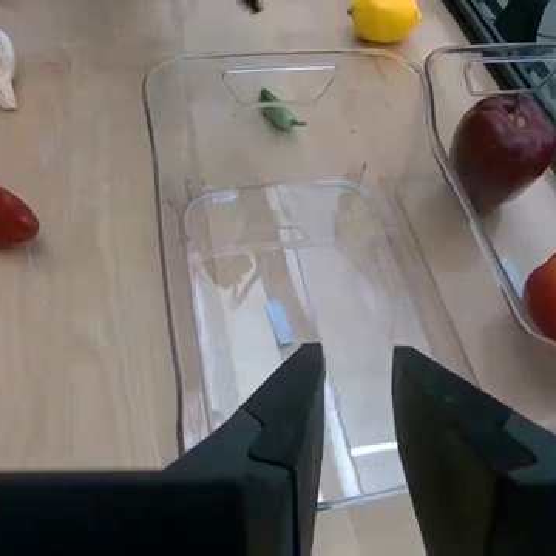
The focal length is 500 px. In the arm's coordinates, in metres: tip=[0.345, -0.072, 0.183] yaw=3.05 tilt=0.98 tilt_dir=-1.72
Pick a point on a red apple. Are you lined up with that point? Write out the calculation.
Red apple: at (504, 144)
Going straight down, the gripper lands at: (299, 524)
Error right in the picture ≈ 0.127 m
Error up in the picture ≈ 0.221 m
Picture right, in the arm's axes = (cos(yaw), sin(yaw)) = (cos(3.05), sin(3.05)) = (-0.996, 0.091)
Picture up, in the arm's axes = (-sin(yaw), cos(yaw)) = (-0.091, -0.996)
Move = error right × picture right + error up × picture up = 0.127 × (-0.996, 0.091) + 0.221 × (-0.091, -0.996) = (-0.147, -0.209) m
Goal = tip + move = (0.345, -0.072) + (-0.147, -0.209) = (0.198, -0.281) m
Length of the move = √((-0.147)² + (-0.209)²) = 0.256 m
Lined up (within 0.02 m)? 0.256 ≥ 0.02, so no
